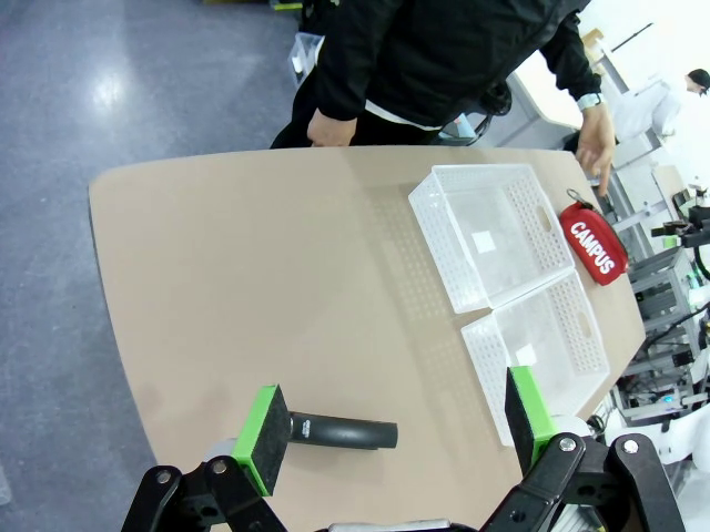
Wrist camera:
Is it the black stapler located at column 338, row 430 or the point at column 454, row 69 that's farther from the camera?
the point at column 454, row 69

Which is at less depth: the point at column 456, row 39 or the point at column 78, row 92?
the point at column 456, row 39

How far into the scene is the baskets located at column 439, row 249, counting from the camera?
56.8 cm

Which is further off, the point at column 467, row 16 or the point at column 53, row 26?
the point at column 53, row 26

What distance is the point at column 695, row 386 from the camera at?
187.7 cm

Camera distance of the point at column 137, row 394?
33.3 cm

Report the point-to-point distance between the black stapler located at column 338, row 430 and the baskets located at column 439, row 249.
30.1 cm

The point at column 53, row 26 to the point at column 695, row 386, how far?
412.3 cm

